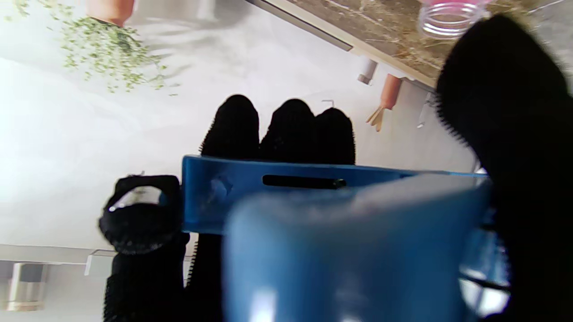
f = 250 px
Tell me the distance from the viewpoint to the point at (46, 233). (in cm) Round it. Roughly 51 centimeters from the viewpoint.
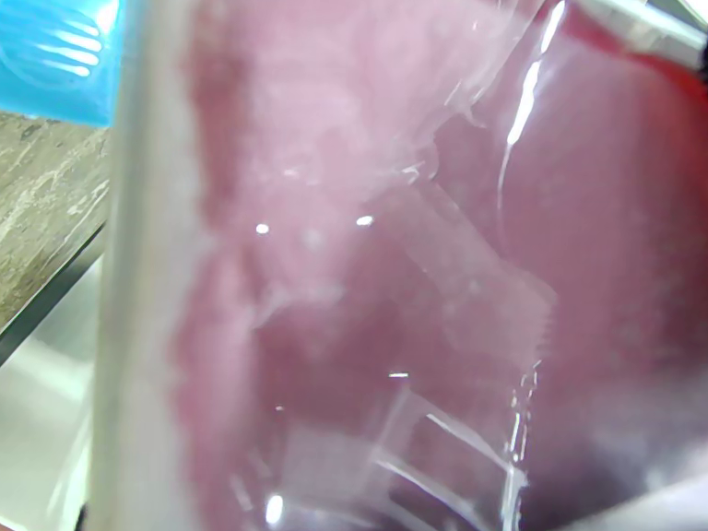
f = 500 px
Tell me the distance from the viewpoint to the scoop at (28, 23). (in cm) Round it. Roughly 10 centimeters from the viewpoint.
